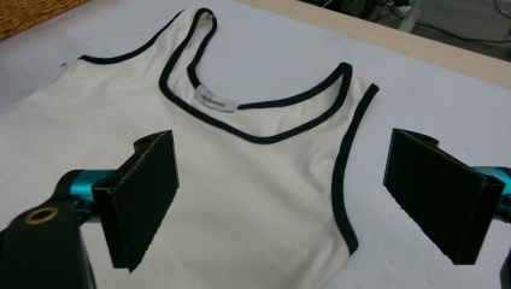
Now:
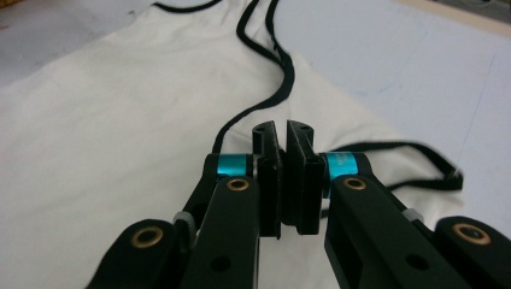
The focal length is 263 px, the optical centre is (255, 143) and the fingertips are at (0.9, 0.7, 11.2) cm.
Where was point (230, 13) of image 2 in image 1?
[156, 60]
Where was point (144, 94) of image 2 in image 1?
[56, 158]
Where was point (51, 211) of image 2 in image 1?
out of view
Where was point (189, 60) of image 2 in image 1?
[107, 117]
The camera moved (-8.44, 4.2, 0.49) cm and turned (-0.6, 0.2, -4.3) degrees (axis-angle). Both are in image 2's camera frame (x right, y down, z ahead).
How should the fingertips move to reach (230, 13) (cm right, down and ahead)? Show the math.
In image 1: (156, 60)
Lens distortion: small
With the camera's turn undone = (156, 60) rotated by (0.6, -0.2, 4.3) degrees = (161, 50)
Shift in x = 161 - 230 = -69 px
Pixels from centre = 161 - 255 = -94 px
Depth = (focal length * move right - pixels from centre * move ahead) / shift = (263 * (-8.44) - (-94) * 0.49) / (-69) = (-2219.72 - (-46.06)) / (-69) = -2173.66 / (-69) = 31.5 cm
Right of the camera ~ -3.0 cm
Down from the camera ~ -15.8 cm
Offset = (right, down, depth) - fingertips = (-3.0, -15.8, 31.5) - (0.9, 0.7, 11.2) = (-3.9, -16.5, 20.3) cm
If I closed now, would that point be between the fingertips? no
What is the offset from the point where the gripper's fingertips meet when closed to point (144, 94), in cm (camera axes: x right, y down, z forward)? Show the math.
In image 1: (56, 158)
Lens distortion: small
With the camera's turn undone = (56, 158) rotated by (0.6, -0.2, 4.3) degrees = (54, 140)
Shift in x = 54 - 144 = -90 px
Pixels from centre = 54 - 255 = -201 px
Depth = (focal length * move right - pixels from centre * move ahead) / shift = (263 * (-8.44) - (-201) * 0.49) / (-90) = (-2219.72 - (-98.49)) / (-90) = -2121.23 / (-90) = 23.6 cm
Right of the camera ~ -10.1 cm
Down from the camera ~ -4.5 cm
Offset = (right, down, depth) - fingertips = (-10.1, -4.5, 23.6) - (0.9, 0.7, 11.2) = (-11.0, -5.2, 12.4) cm
If I closed now, would that point be between the fingertips? no
